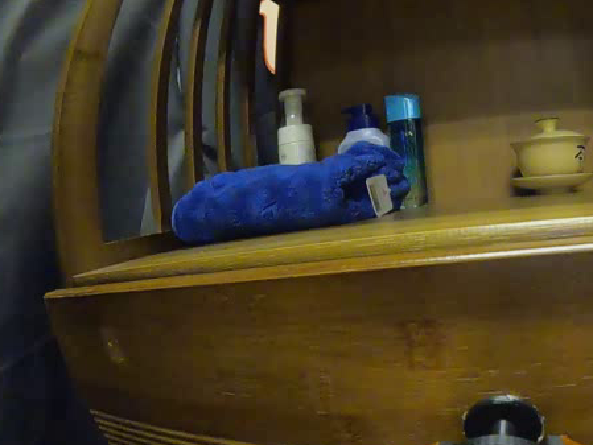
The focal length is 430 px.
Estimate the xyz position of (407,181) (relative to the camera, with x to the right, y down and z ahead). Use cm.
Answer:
(11.8, -5.1, 45.9)

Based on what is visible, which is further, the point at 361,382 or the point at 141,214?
the point at 141,214

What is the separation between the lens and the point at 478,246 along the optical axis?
136 mm

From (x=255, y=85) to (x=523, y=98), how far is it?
0.34m

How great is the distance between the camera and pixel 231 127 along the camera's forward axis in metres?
0.49

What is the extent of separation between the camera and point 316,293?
164 millimetres

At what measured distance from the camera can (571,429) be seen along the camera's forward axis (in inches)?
4.72

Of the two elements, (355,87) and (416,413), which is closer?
(416,413)

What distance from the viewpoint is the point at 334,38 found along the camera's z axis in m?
0.59

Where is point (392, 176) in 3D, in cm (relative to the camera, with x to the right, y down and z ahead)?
(9.3, -5.2, 41.9)

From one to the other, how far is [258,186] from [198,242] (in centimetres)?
8.1

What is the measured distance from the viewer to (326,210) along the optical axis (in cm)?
31.0

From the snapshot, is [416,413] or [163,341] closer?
[416,413]

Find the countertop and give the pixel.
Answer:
(568, 217)

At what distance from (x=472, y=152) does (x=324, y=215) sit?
29.8cm

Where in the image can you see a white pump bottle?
(293, 128)

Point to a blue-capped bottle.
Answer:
(404, 144)

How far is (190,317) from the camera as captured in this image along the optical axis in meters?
0.20

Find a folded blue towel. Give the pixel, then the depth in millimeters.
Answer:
[287, 194], 325 millimeters

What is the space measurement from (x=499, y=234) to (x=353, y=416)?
10.3 cm

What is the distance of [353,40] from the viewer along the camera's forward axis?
578 mm
